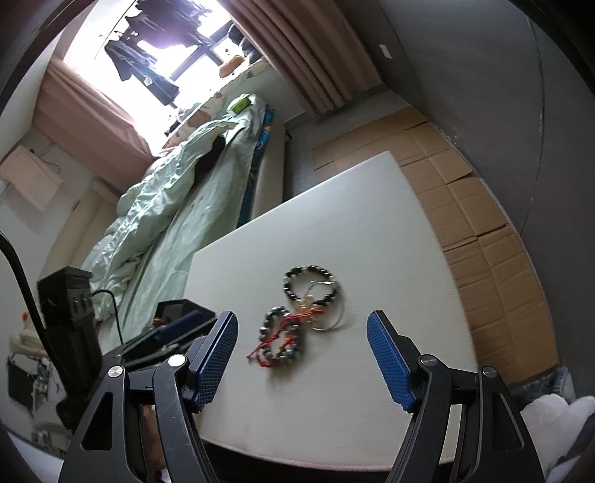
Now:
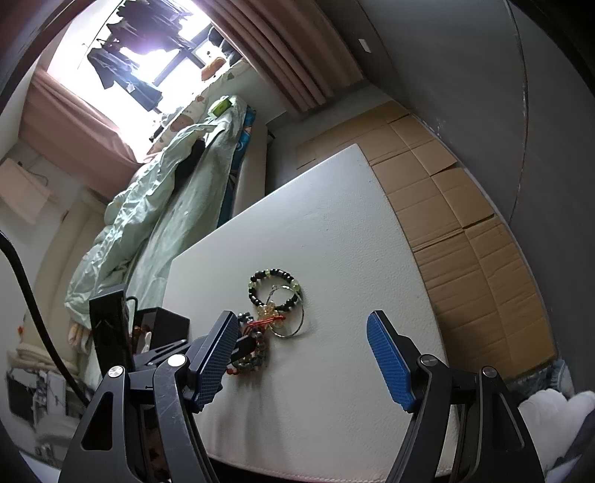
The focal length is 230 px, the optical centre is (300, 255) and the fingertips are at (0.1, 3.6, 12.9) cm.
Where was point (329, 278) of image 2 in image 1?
[367, 275]
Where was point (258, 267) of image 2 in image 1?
[291, 264]
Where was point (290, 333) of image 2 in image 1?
[328, 327]
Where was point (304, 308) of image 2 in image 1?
[343, 303]
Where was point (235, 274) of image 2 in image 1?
[264, 270]
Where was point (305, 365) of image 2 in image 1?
[342, 357]
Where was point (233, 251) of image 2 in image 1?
[264, 247]
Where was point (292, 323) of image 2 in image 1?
[329, 318]
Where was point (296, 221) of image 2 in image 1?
[331, 221]
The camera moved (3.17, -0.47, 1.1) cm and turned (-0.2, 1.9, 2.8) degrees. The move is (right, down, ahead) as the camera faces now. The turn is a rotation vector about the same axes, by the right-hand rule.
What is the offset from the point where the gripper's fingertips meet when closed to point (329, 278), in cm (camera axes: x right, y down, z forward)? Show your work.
Same point in image 1: (367, 275)
Lens distortion: small
Corrected for the turn = (367, 275) rotated by (0.2, -1.9, -2.8) degrees = (360, 271)
Disparity in x = 360 - 329 = 31 px
Pixels from centre = 360 - 300 = 60 px
Depth = (focal length · move right - pixels from centre · move ahead) / disparity = (230 · 3.17 - 60 · 1.1) / 31 = (729.1 - 66) / 31 = 663.1 / 31 = 21.4 cm
Right of the camera = (x - centre x) · depth / focal length = (329 - 300) · 21.4 / 230 = 2.7 cm
Down from the camera = (y - centre y) · depth / focal length = (278 - 255) · 21.4 / 230 = 2.1 cm
Offset = (right, down, depth) - fingertips = (2.7, 2.1, 21.4) - (0.1, 3.6, 12.9) = (2.6, -1.5, 8.5) cm
Between the fingers? no
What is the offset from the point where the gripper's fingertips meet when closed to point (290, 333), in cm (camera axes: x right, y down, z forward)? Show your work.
Same point in image 1: (328, 327)
Lens distortion: small
Corrected for the turn = (328, 327) rotated by (0.2, -1.9, -2.8) degrees = (324, 325)
Disparity in x = 324 - 290 = 34 px
Pixels from centre = 324 - 300 = 24 px
Depth = (focal length · move right - pixels from centre · move ahead) / disparity = (230 · 3.17 - 24 · 1.1) / 34 = (729.1 - 26.4) / 34 = 702.7 / 34 = 20.7 cm
Right of the camera ≈ -0.9 cm
Down from the camera ≈ 7.3 cm
Offset = (right, down, depth) - fingertips = (-0.9, 7.3, 20.7) - (0.1, 3.6, 12.9) = (-1.0, 3.7, 7.8) cm
Between the fingers? no
